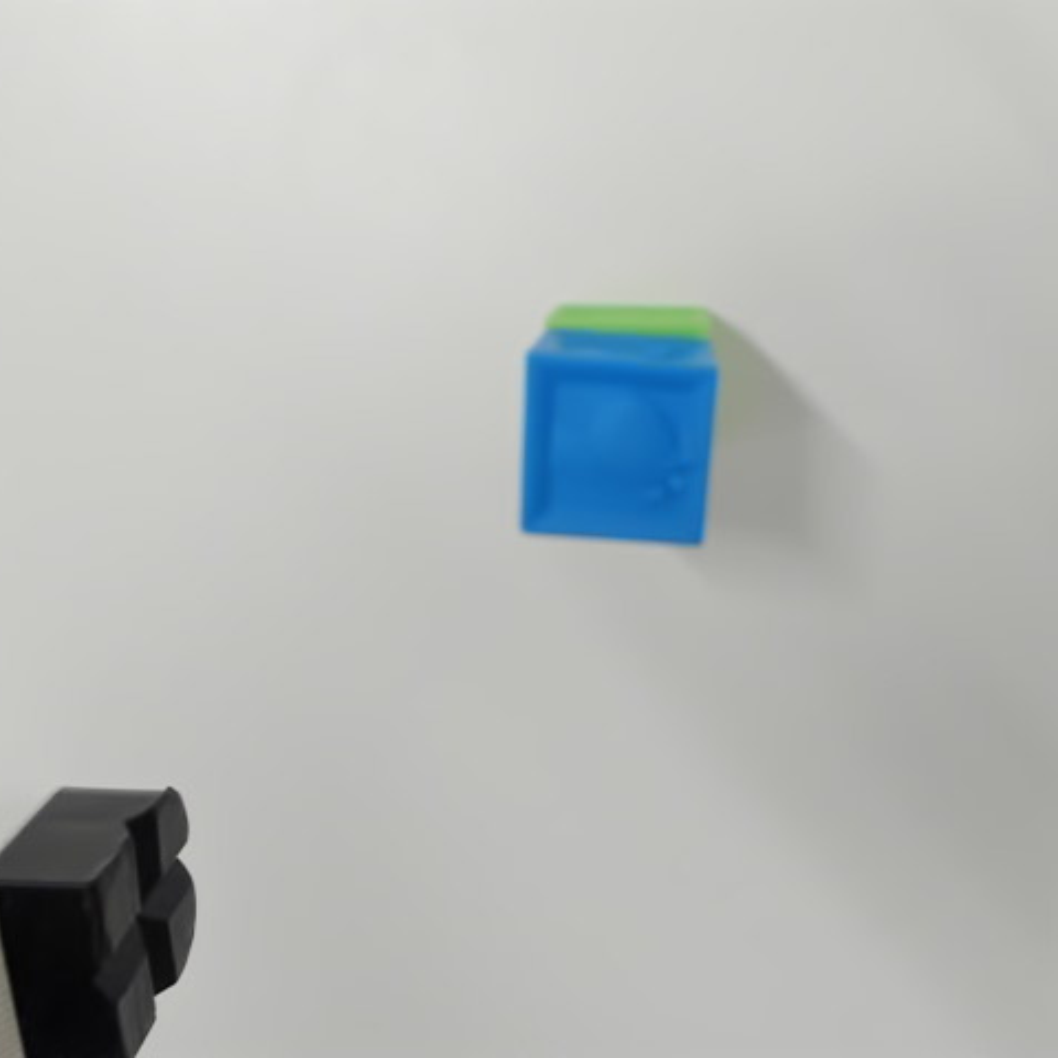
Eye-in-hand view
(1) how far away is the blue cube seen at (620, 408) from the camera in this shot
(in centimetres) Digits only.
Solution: 31.7
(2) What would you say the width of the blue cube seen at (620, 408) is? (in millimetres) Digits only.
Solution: 53
